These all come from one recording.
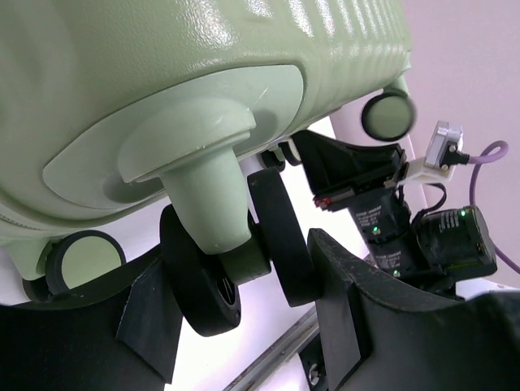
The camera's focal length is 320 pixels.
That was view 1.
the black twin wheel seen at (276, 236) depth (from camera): 113 millimeters
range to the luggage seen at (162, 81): 88 millimeters
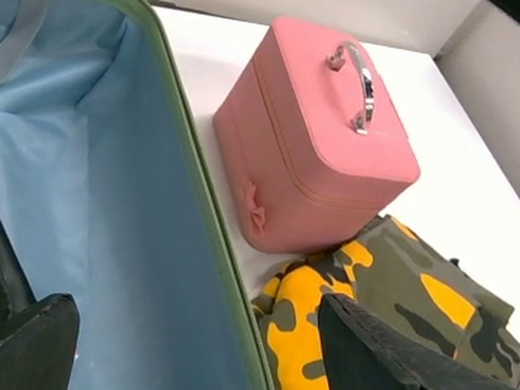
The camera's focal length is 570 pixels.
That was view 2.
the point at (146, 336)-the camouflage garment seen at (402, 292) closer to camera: The point at (146, 336)
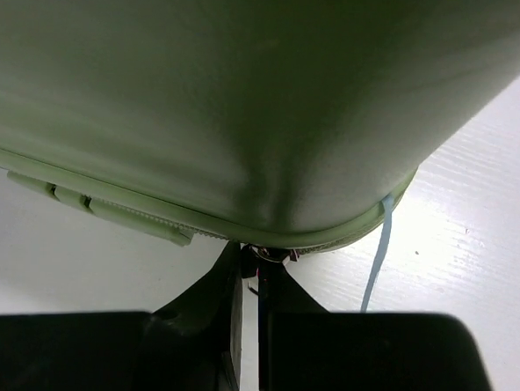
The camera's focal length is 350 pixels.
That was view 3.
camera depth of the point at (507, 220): 227 millimeters
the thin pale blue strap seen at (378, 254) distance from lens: 217 millimeters
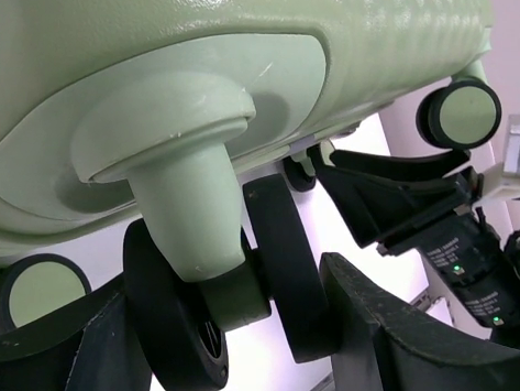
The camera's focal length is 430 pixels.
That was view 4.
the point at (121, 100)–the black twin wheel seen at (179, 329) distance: 55 millimeters
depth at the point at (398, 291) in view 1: 75 millimeters
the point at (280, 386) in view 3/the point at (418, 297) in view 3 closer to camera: The point at (280, 386) in view 3
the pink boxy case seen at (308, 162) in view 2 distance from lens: 485 millimeters
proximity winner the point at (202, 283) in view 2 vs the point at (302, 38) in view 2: The point at (202, 283) in view 2
